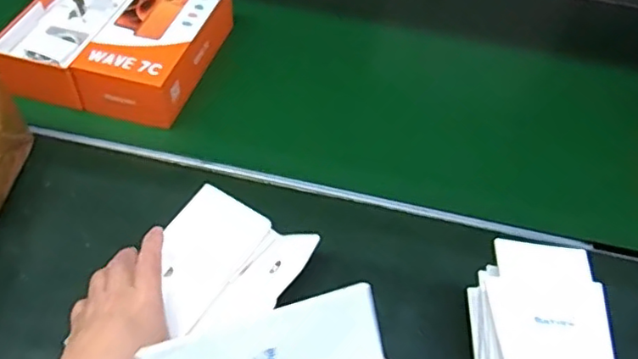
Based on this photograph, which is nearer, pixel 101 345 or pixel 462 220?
pixel 101 345

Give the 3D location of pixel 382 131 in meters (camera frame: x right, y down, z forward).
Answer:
(0.068, -0.051, 0.639)

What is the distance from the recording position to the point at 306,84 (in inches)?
26.12

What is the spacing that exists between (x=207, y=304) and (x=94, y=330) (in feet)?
0.30

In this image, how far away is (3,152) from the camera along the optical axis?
0.49 metres

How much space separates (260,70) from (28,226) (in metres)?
0.29

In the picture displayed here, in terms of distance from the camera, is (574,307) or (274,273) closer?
(574,307)

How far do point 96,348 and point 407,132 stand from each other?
1.281 ft

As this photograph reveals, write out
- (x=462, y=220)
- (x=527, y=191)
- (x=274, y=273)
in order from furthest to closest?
(x=527, y=191), (x=462, y=220), (x=274, y=273)

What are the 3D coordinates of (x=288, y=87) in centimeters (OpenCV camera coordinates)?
(-3.4, -10.2, 65.7)

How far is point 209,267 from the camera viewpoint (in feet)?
1.54

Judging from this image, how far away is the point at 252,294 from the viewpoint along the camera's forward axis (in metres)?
0.46

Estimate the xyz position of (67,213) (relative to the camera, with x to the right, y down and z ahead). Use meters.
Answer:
(-0.220, 0.030, 0.510)

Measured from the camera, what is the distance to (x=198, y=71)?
24.29 inches

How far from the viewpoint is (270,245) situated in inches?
18.87

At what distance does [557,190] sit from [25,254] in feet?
1.61

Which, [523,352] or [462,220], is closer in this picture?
[523,352]

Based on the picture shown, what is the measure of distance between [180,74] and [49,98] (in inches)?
4.89

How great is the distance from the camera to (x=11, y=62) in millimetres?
541

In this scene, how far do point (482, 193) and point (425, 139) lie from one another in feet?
0.29

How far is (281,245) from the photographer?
48.0 centimetres

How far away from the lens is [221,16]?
63.0 cm

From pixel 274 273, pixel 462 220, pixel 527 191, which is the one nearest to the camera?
pixel 274 273
